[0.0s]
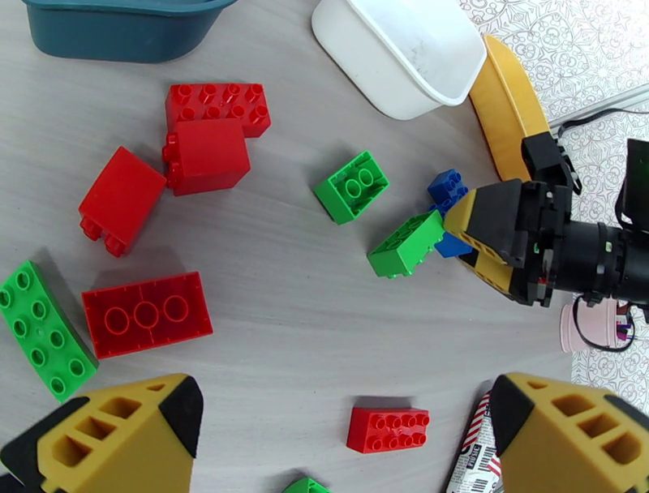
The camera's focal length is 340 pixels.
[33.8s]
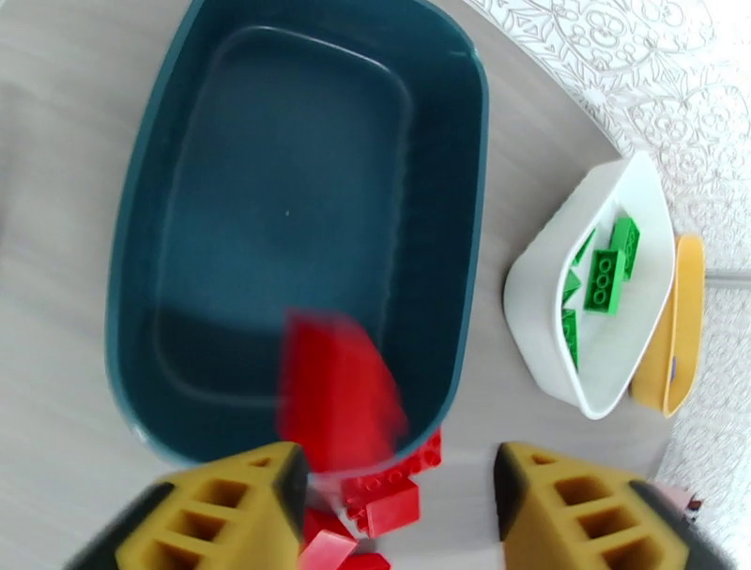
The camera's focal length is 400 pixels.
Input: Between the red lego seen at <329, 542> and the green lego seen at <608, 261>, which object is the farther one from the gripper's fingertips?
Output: green lego
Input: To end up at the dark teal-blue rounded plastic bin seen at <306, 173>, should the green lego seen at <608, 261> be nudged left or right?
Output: left
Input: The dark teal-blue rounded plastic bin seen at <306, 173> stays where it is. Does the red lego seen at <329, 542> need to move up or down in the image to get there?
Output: up
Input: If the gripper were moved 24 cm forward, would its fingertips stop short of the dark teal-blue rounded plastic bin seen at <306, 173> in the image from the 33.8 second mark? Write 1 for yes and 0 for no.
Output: 0
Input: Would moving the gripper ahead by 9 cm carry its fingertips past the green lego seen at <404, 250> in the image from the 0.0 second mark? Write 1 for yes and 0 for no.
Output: 0
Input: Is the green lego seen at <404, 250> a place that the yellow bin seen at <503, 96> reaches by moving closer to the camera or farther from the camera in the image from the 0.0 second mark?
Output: closer
